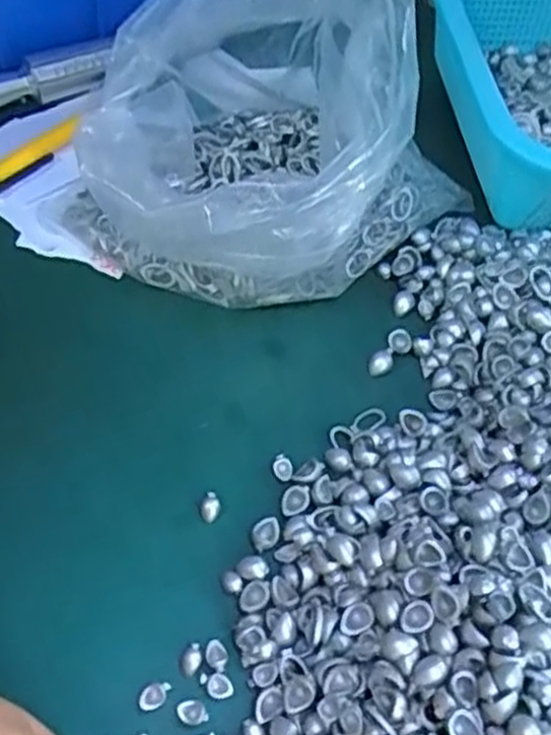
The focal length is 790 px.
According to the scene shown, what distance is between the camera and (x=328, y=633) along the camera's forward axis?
0.899 ft

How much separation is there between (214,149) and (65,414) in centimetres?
14.3

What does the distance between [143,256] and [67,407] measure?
2.99 inches

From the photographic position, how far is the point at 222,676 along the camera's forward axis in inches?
10.71

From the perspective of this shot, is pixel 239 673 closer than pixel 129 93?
Yes

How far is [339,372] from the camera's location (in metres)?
0.35

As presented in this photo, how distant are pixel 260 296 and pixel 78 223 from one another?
0.09 metres

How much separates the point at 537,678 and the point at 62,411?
0.23 meters

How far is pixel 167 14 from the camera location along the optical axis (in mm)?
339

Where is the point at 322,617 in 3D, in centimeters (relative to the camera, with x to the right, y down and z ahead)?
(1.7, 9.0, 27.9)

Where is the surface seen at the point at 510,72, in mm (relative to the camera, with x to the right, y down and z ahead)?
(132, -165, 444)

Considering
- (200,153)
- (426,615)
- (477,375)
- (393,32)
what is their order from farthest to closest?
1. (200,153)
2. (477,375)
3. (393,32)
4. (426,615)

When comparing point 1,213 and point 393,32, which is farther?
point 1,213

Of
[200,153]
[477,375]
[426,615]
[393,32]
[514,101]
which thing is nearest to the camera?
[426,615]

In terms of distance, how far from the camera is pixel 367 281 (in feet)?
1.22

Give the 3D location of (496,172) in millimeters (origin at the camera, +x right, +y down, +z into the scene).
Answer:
(102, -90, 363)

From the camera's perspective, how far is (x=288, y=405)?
1.115 feet

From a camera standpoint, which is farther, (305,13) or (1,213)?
(1,213)

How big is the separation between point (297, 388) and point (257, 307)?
1.69 inches

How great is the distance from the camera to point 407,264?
372 millimetres

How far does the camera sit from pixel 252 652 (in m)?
0.27

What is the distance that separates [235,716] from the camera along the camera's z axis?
0.27 meters

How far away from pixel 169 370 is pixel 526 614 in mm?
174
